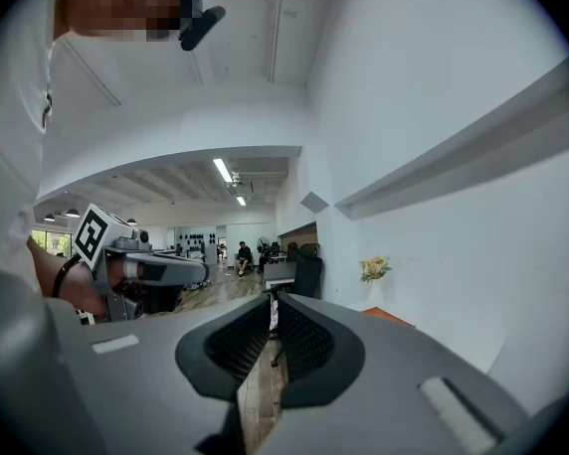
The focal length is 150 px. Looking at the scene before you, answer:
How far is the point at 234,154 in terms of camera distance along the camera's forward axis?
4.747 ft

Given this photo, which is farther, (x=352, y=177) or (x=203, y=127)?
(x=203, y=127)

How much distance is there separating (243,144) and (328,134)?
0.807 metres

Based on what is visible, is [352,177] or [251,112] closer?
[352,177]

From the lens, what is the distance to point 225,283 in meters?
4.031

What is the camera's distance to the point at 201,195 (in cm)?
482.1

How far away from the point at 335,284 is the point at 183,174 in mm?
4534

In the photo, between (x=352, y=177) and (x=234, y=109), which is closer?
(x=352, y=177)

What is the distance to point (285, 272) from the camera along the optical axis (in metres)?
2.078

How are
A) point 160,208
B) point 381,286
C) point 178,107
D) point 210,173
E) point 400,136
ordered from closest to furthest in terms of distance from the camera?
1. point 400,136
2. point 381,286
3. point 178,107
4. point 210,173
5. point 160,208

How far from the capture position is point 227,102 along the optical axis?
4.423ft

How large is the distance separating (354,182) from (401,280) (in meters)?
0.682

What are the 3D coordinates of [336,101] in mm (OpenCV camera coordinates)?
(424, -983, 935)

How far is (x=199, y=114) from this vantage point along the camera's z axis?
1284mm

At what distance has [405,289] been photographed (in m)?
0.712

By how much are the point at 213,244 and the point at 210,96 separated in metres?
4.515

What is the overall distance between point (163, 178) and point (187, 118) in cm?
333.7

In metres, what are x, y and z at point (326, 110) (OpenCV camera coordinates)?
(0.396, -1.055, 1.126)

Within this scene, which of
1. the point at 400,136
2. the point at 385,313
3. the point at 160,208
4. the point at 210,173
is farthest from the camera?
the point at 160,208

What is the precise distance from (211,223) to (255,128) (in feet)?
14.235

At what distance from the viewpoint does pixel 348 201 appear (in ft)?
3.734

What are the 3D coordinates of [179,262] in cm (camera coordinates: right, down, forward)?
(-13.1, 4.5, 16.1)

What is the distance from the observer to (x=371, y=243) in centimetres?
102.6
